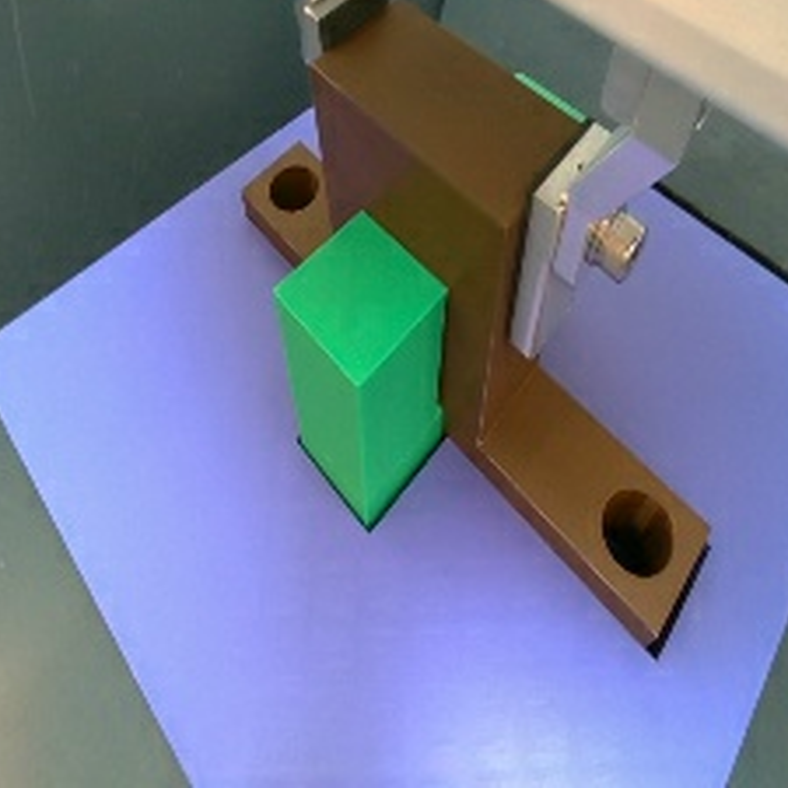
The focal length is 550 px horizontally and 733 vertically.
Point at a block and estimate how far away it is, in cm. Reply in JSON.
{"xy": [362, 323], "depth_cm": 12.8}
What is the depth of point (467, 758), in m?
0.133
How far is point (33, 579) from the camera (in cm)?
20.0
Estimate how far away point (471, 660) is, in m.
0.144
